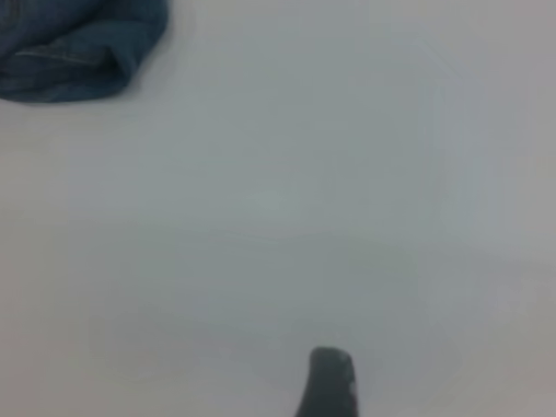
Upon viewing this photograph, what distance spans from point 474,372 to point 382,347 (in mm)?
57

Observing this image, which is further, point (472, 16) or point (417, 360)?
point (472, 16)

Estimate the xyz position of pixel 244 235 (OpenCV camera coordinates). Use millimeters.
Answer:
(-23, 19, 466)

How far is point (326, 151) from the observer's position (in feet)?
1.67

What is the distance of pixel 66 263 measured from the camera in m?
0.45

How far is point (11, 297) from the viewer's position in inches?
17.21

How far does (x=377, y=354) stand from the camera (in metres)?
0.42

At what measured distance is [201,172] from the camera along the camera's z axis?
0.50 meters

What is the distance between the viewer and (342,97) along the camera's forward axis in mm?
538

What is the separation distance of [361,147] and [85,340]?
0.24m

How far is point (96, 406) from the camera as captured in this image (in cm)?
39.9

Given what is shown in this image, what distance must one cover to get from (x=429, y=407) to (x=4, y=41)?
412mm

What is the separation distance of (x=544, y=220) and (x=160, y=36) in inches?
13.48

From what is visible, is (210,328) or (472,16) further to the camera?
(472,16)

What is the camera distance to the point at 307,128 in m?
0.52

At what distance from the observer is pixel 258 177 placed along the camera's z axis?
494 millimetres

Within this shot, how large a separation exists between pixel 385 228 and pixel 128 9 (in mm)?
285

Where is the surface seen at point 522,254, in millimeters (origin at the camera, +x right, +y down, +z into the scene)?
(168, 32, 461)

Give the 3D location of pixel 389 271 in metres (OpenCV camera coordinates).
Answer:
(0.075, 0.043, 0.451)

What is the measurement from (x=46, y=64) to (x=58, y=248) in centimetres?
16.0

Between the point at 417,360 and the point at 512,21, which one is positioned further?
the point at 512,21
